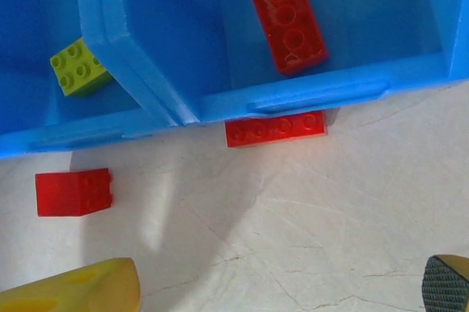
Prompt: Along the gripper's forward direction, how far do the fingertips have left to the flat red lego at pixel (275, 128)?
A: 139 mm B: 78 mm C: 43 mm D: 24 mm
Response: A

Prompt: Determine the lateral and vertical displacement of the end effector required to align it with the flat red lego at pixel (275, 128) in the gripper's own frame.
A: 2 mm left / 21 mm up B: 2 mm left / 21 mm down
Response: B

